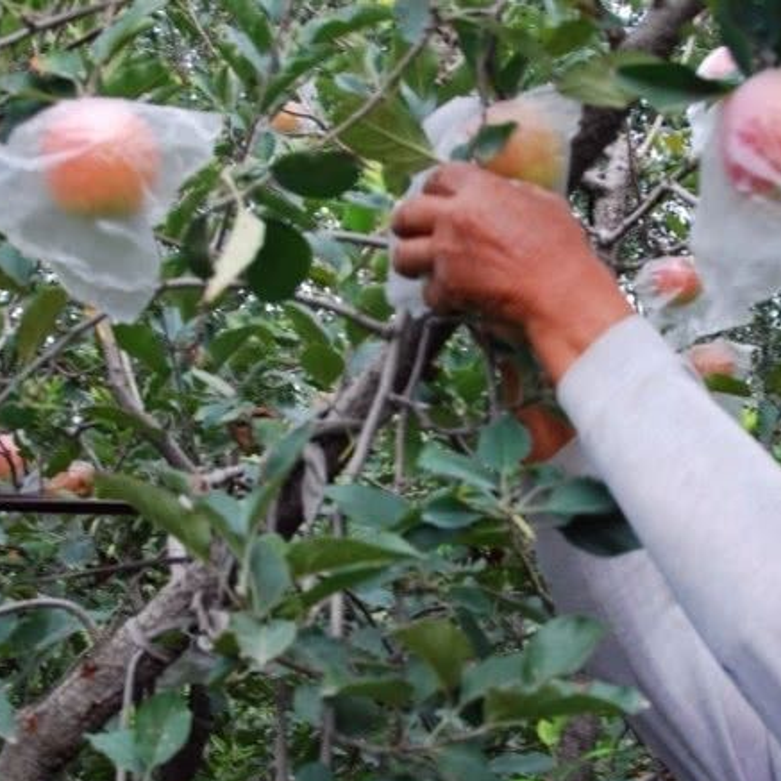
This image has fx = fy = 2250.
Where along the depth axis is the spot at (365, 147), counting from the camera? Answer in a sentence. The distance from the camera to the spot at (365, 147) is 4.8 ft.
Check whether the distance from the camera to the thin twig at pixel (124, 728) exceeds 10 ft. nope
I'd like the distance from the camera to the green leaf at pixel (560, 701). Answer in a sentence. The distance between the camera and the green leaf at pixel (560, 701) comes out to 4.2 ft.
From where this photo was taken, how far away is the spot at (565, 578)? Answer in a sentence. The spot at (565, 578) appears at a camera distance of 5.3 ft.
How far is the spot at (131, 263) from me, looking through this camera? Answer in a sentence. The distance from the camera to the spot at (131, 263) is 4.6 ft.
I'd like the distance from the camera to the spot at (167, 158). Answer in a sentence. Measured from the camera, the spot at (167, 158) is 4.6 ft away.
